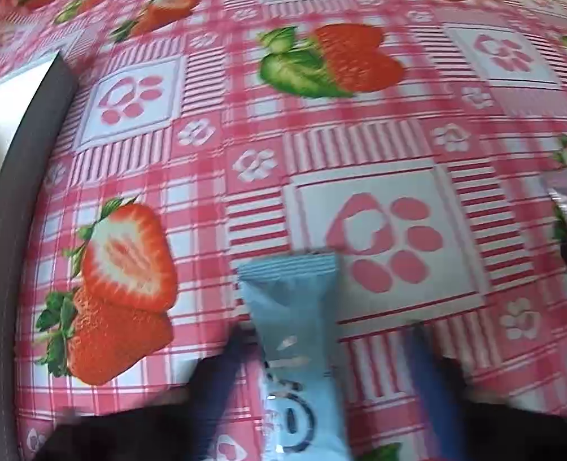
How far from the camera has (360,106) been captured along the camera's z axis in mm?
169

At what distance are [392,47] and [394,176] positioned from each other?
0.334 feet

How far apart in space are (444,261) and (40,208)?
0.700ft

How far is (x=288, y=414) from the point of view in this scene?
0.325 feet

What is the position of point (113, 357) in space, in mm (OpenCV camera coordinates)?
(-73, 52, 127)

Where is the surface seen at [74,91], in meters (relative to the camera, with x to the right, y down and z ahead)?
(-0.157, -0.102, 0.209)

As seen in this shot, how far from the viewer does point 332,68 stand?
18.4cm

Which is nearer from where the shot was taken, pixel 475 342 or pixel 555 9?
pixel 475 342

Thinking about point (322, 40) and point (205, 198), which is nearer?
point (205, 198)

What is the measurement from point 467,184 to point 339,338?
0.09m

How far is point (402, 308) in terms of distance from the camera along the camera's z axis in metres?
0.12

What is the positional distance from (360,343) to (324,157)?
0.08 metres

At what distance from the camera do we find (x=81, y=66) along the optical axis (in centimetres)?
22.8

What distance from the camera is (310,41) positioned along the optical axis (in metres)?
0.20

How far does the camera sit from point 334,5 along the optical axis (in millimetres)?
220

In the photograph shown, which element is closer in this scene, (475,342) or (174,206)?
(475,342)

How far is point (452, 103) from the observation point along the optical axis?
16.5 centimetres

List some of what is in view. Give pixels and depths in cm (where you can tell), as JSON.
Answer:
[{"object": "light blue snack packet", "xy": [297, 376], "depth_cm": 10.4}, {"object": "dark-walled box", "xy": [9, 252]}]
